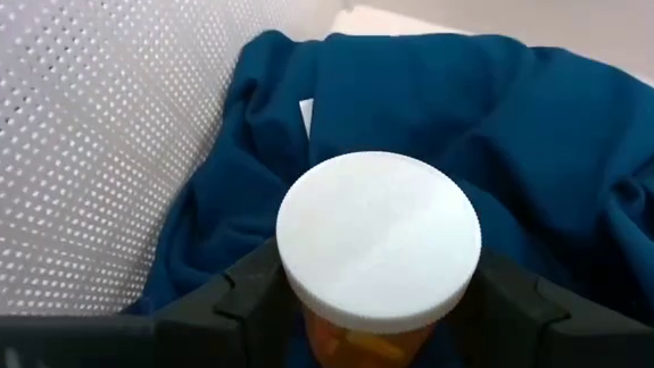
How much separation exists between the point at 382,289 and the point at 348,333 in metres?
0.01

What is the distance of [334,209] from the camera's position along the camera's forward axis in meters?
0.09

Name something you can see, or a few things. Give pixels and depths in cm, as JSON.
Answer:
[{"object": "small white-capped orange bottle", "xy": [378, 247], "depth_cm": 7.9}, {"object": "dark blue cloth", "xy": [545, 133], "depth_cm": 13.9}]

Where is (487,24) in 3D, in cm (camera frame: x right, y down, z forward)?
(12.3, -12.3, 28.2)

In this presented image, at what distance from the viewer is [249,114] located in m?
0.18

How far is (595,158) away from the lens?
0.427 ft

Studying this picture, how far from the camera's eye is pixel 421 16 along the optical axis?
0.29 meters

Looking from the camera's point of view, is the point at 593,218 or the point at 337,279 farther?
the point at 593,218

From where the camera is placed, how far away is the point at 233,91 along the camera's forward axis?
0.19 m

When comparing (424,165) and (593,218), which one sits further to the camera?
(593,218)

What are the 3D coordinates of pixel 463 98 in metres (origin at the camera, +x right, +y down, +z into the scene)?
(0.059, -0.037, 0.159)

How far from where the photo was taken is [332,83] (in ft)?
0.58

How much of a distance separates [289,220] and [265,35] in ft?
0.47

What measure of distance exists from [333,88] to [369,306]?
0.413ft

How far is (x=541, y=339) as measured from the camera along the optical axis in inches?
2.28

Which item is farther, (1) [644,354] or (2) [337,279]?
(2) [337,279]

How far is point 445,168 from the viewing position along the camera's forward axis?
0.15 meters

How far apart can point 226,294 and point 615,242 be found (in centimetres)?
12.1
